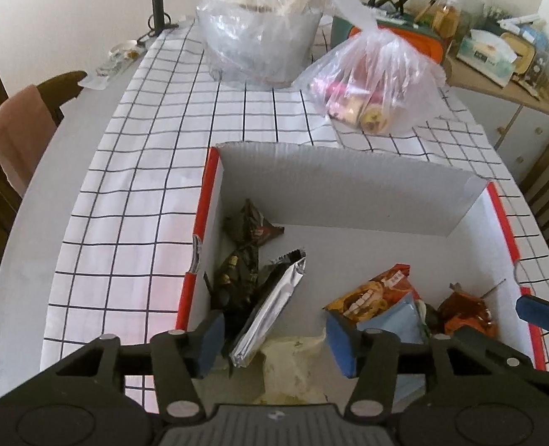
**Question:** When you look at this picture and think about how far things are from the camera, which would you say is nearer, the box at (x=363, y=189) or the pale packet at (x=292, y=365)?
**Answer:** The pale packet, I think.

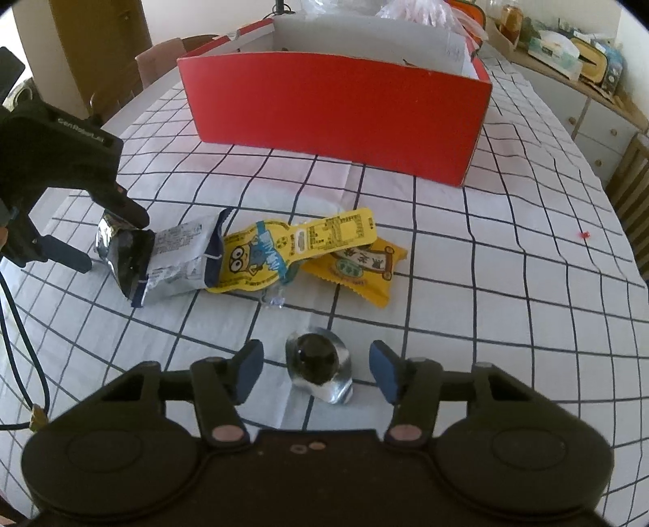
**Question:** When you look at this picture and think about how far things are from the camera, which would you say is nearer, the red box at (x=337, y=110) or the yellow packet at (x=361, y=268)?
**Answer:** The yellow packet, I think.

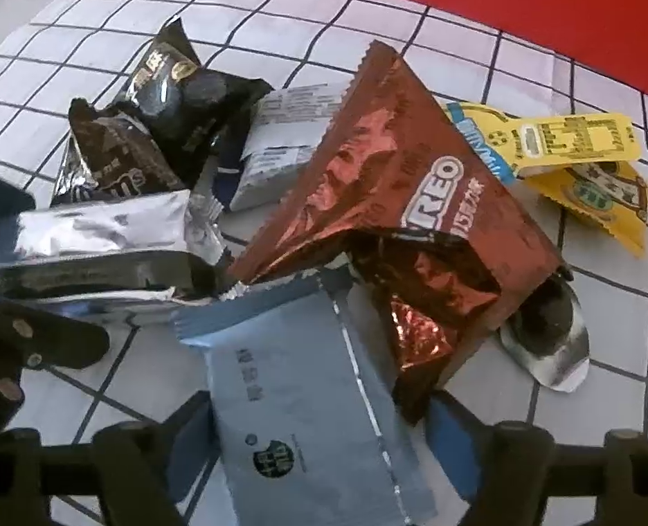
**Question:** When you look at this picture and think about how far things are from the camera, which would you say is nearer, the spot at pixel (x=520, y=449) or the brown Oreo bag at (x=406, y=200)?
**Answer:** The spot at pixel (x=520, y=449), I think.

